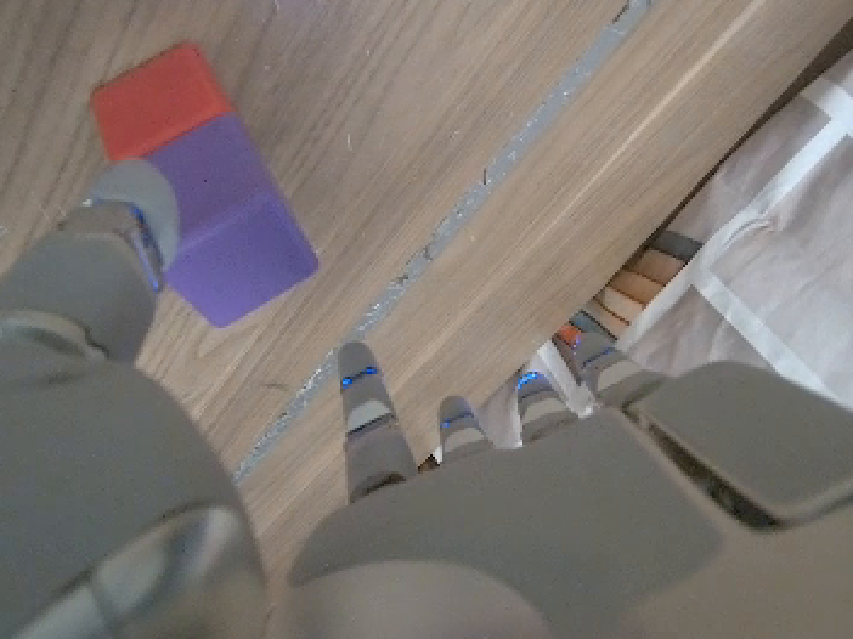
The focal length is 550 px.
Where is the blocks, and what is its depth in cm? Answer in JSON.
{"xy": [205, 181], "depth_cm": 15.9}
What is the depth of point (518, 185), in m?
0.36
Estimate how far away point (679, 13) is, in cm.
31.9
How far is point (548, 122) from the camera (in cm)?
32.9
